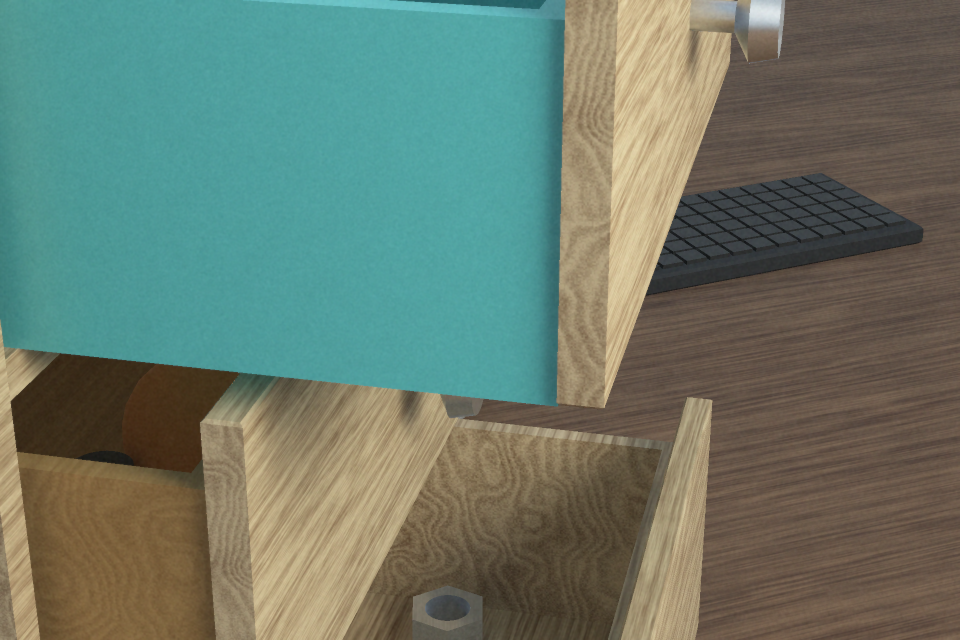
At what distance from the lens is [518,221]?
16.59 inches

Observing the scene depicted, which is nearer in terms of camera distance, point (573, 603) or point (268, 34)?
point (268, 34)

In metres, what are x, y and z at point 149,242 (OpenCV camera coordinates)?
(-0.085, -0.020, 0.447)

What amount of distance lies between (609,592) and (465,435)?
101 mm

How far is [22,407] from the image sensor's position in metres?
0.73

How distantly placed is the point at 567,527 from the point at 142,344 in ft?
1.24

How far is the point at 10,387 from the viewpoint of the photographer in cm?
46.8

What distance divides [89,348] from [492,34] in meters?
0.14

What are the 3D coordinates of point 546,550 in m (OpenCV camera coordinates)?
(0.031, 0.107, 0.813)

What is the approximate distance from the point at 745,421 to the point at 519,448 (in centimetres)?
28.2

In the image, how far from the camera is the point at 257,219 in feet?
1.44

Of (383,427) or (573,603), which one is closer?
(383,427)

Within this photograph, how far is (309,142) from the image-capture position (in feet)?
1.40

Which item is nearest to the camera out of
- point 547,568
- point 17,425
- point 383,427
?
point 383,427

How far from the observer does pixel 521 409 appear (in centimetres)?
105.2

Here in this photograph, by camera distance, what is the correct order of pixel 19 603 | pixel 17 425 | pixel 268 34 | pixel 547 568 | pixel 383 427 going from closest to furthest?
1. pixel 268 34
2. pixel 19 603
3. pixel 383 427
4. pixel 17 425
5. pixel 547 568

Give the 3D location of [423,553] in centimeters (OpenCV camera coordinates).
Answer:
(-2.7, 11.1, 82.9)

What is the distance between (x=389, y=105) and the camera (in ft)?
1.37

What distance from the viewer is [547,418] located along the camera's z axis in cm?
104.2

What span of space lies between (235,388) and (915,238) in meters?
0.90

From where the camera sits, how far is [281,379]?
1.606ft

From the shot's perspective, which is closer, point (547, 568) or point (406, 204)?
point (406, 204)

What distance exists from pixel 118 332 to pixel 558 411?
0.61m
